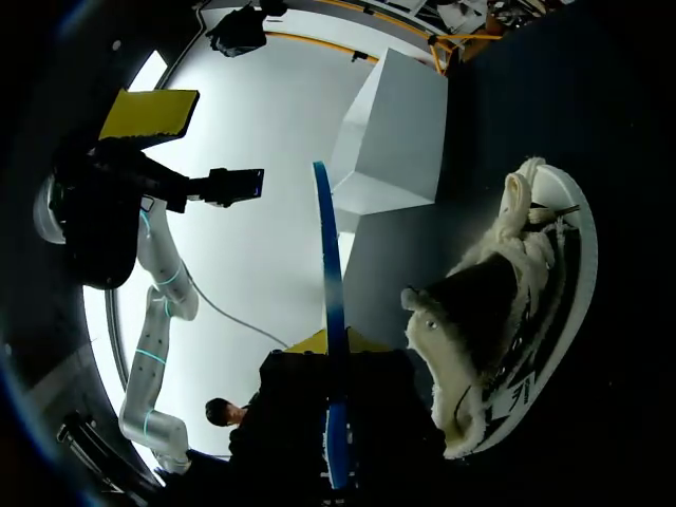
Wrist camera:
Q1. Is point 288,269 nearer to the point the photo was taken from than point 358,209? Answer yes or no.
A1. no

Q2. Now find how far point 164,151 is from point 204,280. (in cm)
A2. 106.2 centimeters

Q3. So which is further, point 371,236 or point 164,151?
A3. point 164,151

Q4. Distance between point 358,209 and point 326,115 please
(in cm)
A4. 112.4 centimeters

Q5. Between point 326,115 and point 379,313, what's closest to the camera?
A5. point 379,313

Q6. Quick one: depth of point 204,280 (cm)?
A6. 134.9 centimeters

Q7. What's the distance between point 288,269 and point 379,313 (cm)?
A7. 112.2 centimeters

